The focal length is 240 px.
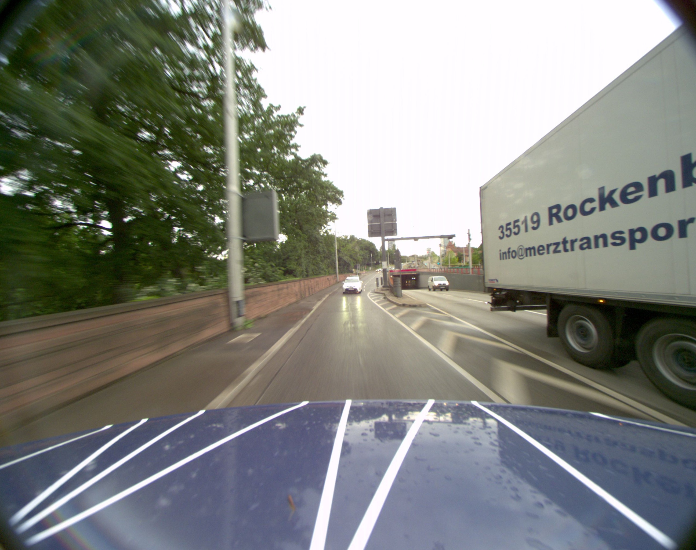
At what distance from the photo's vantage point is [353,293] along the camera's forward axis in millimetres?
23007

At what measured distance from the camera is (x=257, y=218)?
730cm

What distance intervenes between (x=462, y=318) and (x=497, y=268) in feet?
10.9

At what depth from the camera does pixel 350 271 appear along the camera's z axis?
70698 mm

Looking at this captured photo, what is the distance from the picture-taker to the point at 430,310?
11580 mm

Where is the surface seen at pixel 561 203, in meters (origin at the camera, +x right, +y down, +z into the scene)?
(3.54, -1.23, 4.09)

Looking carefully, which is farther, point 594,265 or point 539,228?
point 539,228

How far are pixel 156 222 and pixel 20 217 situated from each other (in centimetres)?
607

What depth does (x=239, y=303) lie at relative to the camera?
7.15 m

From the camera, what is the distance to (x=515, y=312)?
18.6 feet

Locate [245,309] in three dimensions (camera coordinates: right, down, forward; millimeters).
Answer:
(-3458, 1055, 8158)

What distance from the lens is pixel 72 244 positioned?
912 inches

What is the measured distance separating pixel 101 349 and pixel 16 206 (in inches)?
317

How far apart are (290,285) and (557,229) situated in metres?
12.3

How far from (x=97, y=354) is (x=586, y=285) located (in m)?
7.11

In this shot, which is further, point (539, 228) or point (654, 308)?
point (539, 228)

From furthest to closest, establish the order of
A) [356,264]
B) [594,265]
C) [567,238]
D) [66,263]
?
[356,264] > [66,263] > [567,238] > [594,265]

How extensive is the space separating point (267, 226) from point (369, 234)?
19443 millimetres

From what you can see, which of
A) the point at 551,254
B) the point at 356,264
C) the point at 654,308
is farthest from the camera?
the point at 356,264

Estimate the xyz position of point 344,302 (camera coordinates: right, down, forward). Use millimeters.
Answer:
(-310, 1640, 16422)

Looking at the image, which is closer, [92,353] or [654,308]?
[654,308]

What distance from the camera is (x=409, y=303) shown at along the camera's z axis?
509 inches

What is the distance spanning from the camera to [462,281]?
102 feet
